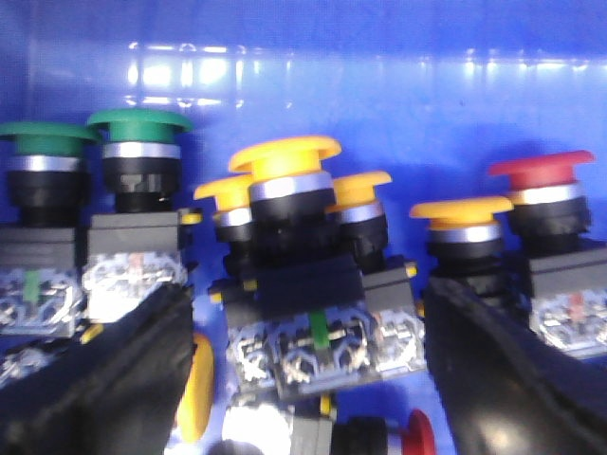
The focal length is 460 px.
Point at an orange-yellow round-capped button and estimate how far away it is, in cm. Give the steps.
Location: (294, 155)
Opposite edges: (228, 167), (340, 148)
Size in the image = sqrt((340 - 228)**2 + (167 - 148)**2) = 114 px
Real size ~ 3.8 cm
Depth = focal length * real size / size in the image = 460 * 3.8 / 114 = 15.3 cm
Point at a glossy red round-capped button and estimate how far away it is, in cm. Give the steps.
Location: (551, 170)
Opposite edges: (540, 156), (544, 185)
Size in the image = sqrt((544 - 540)**2 + (185 - 156)**2) = 29 px
Real size ~ 1.1 cm
Depth = focal length * real size / size in the image = 460 * 1.1 / 29 = 17.4 cm
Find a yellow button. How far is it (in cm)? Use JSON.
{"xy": [230, 191], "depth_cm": 17.3}
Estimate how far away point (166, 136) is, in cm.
17.6
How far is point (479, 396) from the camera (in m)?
0.088
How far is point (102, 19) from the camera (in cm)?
20.6
